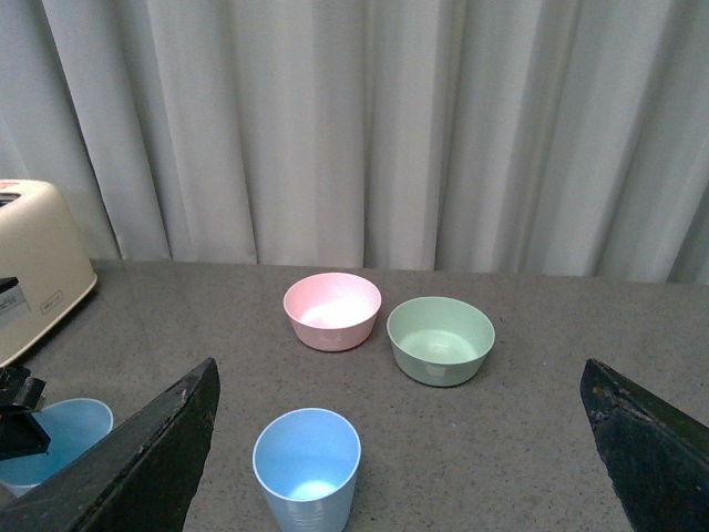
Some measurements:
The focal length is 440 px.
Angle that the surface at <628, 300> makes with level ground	0°
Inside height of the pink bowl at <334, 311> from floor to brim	44 millimeters
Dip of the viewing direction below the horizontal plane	29°
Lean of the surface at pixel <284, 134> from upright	3°
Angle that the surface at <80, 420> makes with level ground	71°
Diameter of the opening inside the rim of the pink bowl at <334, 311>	114 millimeters
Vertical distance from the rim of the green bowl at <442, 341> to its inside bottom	45 millimeters
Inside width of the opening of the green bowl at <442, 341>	115 millimeters
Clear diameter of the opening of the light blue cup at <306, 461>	74 millimeters
